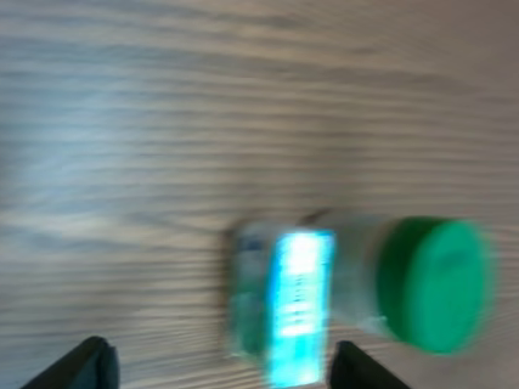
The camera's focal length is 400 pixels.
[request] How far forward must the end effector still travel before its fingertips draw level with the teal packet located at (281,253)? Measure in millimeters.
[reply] 81 millimeters.
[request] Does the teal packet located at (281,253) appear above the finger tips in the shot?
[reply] Yes.
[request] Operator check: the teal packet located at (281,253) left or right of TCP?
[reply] Right.
